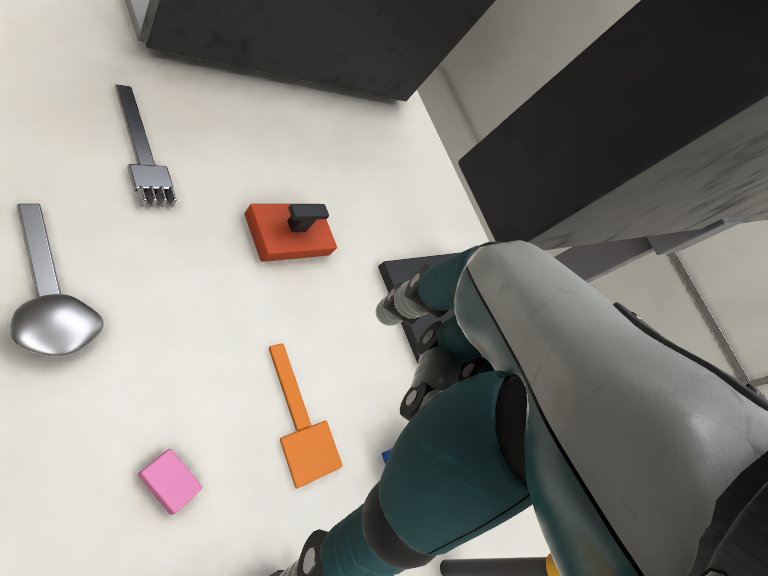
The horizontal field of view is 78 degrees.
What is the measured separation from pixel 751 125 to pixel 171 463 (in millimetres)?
391

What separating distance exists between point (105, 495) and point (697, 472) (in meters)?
0.380

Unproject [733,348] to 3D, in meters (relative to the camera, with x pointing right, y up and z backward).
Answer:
(1.332, -0.231, -1.802)

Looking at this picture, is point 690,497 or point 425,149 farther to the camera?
point 425,149

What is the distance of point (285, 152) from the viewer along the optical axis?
58.4 cm

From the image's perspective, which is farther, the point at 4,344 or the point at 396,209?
the point at 396,209

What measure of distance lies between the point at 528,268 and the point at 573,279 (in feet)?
0.036

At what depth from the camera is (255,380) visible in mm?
435

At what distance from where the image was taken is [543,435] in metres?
0.082

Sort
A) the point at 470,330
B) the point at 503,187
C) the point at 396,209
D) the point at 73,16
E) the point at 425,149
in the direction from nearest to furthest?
the point at 470,330 < the point at 503,187 < the point at 73,16 < the point at 396,209 < the point at 425,149

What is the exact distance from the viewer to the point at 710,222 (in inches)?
15.57

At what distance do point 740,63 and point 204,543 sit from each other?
1.362 ft

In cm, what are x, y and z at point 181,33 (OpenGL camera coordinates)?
(-21.6, 27.1, -50.4)

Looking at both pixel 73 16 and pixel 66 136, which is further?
pixel 73 16

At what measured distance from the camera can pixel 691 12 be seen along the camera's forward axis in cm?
14.6

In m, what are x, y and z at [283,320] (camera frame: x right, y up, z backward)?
(-0.102, -0.033, -0.480)

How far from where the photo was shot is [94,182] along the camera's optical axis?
1.395ft

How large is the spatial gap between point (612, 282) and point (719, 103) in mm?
2157

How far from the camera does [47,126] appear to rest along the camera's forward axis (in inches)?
16.60

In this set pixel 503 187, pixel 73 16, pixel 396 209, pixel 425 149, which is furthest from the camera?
pixel 425 149

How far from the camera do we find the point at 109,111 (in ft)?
1.524

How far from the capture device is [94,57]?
0.480 meters

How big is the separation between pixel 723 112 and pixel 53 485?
1.362 ft
